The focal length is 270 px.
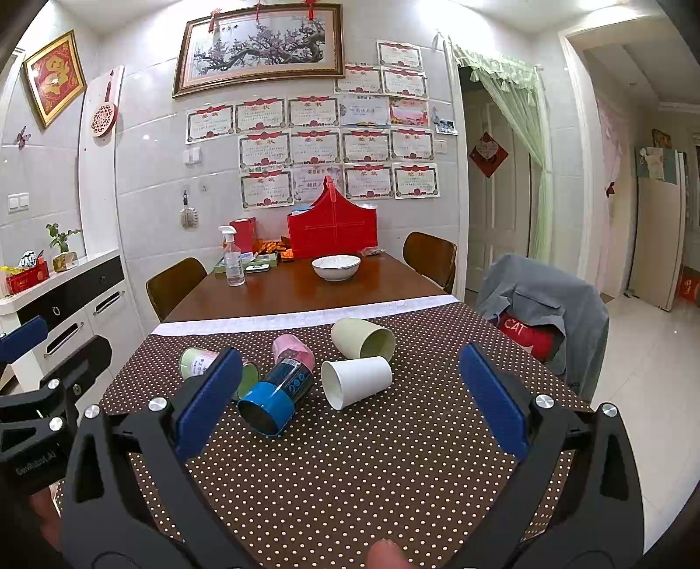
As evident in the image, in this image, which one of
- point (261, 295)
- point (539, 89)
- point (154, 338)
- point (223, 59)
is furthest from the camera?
point (539, 89)

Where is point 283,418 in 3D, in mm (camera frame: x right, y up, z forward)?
(-87, -189, 297)

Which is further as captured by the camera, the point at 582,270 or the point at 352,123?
the point at 582,270

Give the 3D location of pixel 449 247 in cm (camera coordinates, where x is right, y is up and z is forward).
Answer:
(39.0, 9.2, 103.4)

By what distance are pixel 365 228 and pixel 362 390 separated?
3.300ft

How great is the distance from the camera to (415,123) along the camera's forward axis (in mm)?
1383

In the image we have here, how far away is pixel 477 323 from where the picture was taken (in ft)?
1.83

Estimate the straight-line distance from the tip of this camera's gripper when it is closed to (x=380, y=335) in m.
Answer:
0.34

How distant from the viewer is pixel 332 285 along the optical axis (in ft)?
2.85

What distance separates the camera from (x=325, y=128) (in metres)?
1.30

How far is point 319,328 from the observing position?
1.953ft

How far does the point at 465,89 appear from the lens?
190.5 centimetres

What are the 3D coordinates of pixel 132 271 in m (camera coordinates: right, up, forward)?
(-1.347, -0.011, 1.247)

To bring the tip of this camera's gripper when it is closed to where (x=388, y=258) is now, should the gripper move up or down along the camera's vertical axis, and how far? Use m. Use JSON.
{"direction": "up", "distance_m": 0.083}

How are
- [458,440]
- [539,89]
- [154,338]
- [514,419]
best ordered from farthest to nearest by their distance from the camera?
[539,89] > [154,338] > [458,440] > [514,419]

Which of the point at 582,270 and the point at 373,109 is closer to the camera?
the point at 373,109

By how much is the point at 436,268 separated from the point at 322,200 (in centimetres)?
58.8

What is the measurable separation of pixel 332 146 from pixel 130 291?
149.6 centimetres

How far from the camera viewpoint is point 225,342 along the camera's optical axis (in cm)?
53.6

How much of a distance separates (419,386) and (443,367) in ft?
0.22

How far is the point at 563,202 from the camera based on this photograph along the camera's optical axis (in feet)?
5.43

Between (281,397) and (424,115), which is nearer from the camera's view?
(281,397)

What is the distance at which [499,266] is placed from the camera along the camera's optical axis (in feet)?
2.73

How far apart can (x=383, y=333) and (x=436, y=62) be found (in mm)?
1739

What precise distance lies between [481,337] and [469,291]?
7.570 feet

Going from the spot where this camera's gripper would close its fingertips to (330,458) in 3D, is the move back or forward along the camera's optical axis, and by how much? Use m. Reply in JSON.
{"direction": "forward", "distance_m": 0.141}

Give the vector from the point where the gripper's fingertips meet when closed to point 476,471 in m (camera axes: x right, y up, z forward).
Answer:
(0.144, -0.198, 0.093)
